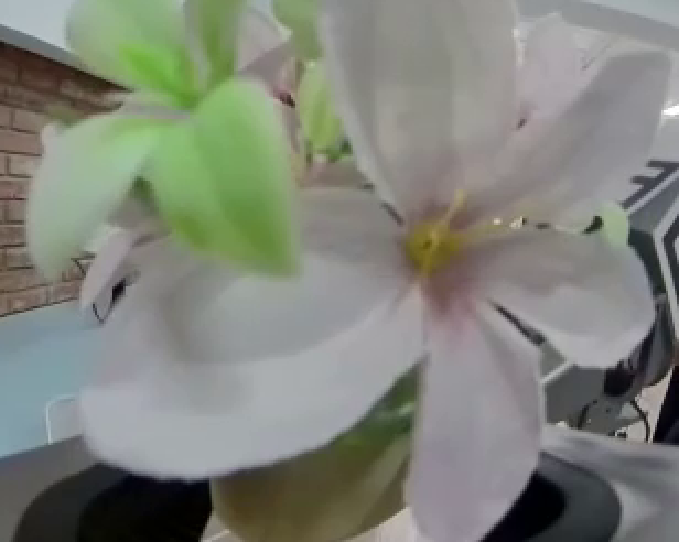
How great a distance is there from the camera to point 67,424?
0.346 meters

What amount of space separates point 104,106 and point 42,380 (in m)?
0.800

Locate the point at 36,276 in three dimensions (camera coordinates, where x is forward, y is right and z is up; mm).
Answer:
(681, -801, -24)

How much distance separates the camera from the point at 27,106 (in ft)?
1.830

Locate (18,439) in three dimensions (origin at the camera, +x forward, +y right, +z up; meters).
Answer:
(0.295, -0.408, -0.228)

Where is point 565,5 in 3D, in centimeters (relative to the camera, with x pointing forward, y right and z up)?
(98.3, 93.9, 104.7)

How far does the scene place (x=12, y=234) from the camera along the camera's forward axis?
59.5 centimetres

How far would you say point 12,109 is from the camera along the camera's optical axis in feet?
1.709

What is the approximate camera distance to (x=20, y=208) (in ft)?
1.991

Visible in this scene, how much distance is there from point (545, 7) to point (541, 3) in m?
0.038

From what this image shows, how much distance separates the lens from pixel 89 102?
733mm

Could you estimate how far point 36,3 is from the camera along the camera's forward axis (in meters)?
0.404

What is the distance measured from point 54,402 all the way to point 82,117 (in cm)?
78.4

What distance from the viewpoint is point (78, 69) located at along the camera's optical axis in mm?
661

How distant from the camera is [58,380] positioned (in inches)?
17.77
